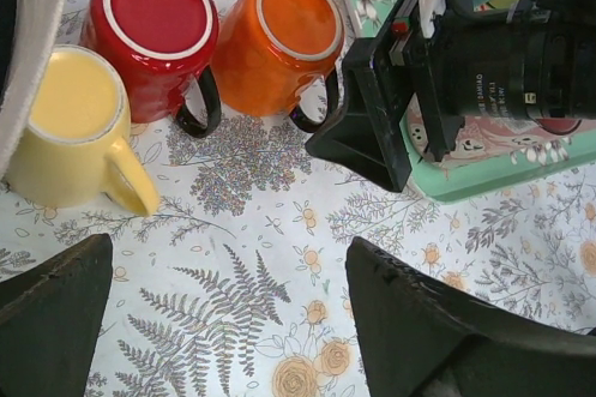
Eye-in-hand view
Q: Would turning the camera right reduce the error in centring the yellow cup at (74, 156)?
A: no
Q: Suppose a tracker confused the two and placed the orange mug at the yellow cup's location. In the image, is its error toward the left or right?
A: left
